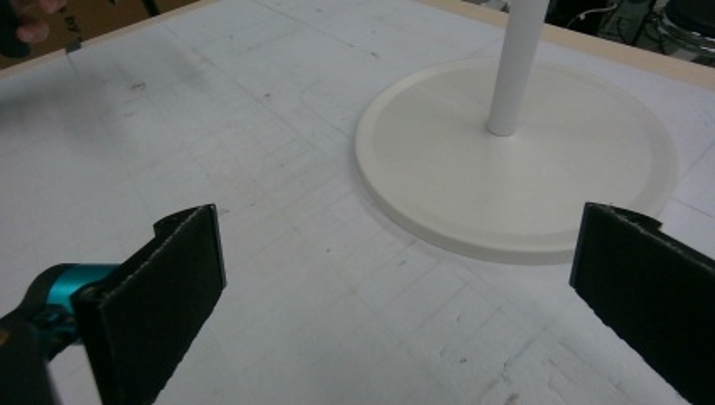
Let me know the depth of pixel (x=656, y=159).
22.6 centimetres

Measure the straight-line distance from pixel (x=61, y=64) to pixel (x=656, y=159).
61.2 centimetres

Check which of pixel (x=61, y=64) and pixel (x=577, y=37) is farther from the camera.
pixel (x=61, y=64)

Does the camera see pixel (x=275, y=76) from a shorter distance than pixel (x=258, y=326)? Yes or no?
no

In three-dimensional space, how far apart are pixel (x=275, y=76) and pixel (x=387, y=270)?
24.8 centimetres

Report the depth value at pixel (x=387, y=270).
20.4 centimetres

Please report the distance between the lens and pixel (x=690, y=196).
21.6 centimetres

